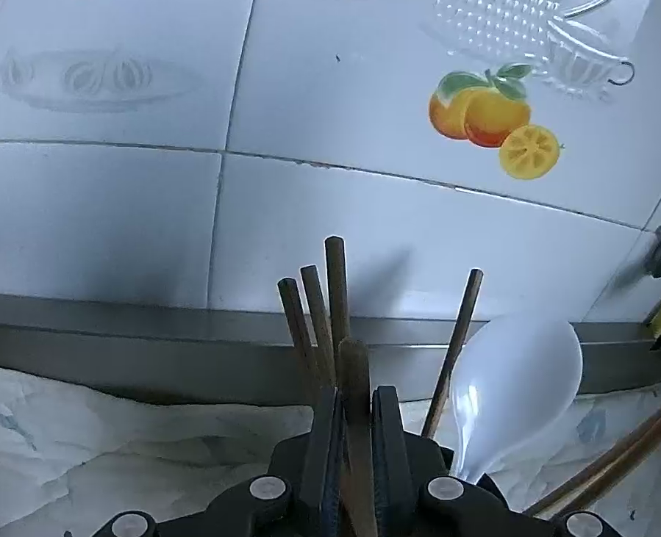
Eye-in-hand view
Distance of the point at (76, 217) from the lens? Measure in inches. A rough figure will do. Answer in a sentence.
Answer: Its depth is about 9 inches.
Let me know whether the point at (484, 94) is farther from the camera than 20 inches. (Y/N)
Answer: N
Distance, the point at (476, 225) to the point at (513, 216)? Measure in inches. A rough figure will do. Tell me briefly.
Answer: About 1 inch apart.
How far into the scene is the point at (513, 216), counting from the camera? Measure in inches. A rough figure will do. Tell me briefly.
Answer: Close to 11 inches.
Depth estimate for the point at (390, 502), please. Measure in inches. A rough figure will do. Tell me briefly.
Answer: Around 3 inches.
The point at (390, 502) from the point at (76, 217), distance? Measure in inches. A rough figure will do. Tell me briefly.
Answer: Around 9 inches, point to point.
